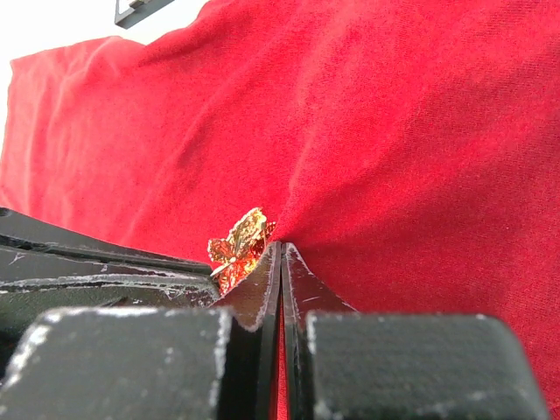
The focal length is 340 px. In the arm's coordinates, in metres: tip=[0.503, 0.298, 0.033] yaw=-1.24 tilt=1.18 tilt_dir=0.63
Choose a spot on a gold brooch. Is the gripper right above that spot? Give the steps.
Gold brooch: at (238, 253)
Spot straight below the gripper: (286, 251)
Error right in the picture ~ -0.014 m
Error up in the picture ~ -0.001 m
Picture right, in the arm's axes = (cos(yaw), sin(yaw)) = (cos(-1.24), sin(-1.24)) = (0.325, -0.946)
Picture up, in the arm's axes = (-sin(yaw), cos(yaw)) = (0.946, 0.325)
Move = error right * picture right + error up * picture up = -0.014 * (0.325, -0.946) + (-0.001) * (0.946, 0.325) = (-0.005, 0.013) m
New position = tip + move = (0.503, 0.298) + (-0.005, 0.013) = (0.498, 0.311) m
Distance to move = sqrt((-0.005)**2 + 0.013**2) = 0.014 m
Lined up (within 0.02 m)? 0.014 < 0.02, so yes
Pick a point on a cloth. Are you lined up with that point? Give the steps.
Cloth: at (388, 127)
Spot straight below the gripper: (286, 251)
Error right in the picture ~ 0.050 m
Error up in the picture ~ 0.044 m
Picture right, in the arm's axes = (cos(yaw), sin(yaw)) = (cos(-1.24), sin(-1.24)) = (0.325, -0.946)
Picture up, in the arm's axes = (-sin(yaw), cos(yaw)) = (0.946, 0.325)
Move = error right * picture right + error up * picture up = 0.050 * (0.325, -0.946) + 0.044 * (0.946, 0.325) = (0.058, -0.033) m
New position = tip + move = (0.503, 0.298) + (0.058, -0.033) = (0.561, 0.265) m
Distance to move = sqrt(0.058**2 + (-0.033)**2) = 0.067 m
Lined up (within 0.02 m)? 0.067 >= 0.02, so no
